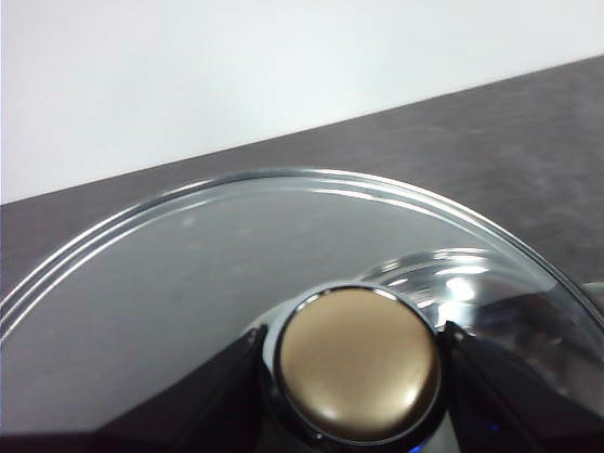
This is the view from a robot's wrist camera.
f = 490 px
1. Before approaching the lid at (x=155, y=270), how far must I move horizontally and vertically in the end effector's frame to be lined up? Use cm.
Left by 9.5 centimeters, down by 2.4 centimeters
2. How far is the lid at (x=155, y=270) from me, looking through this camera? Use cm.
Approximately 23.4 centimeters
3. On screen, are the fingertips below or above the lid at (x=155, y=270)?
Below
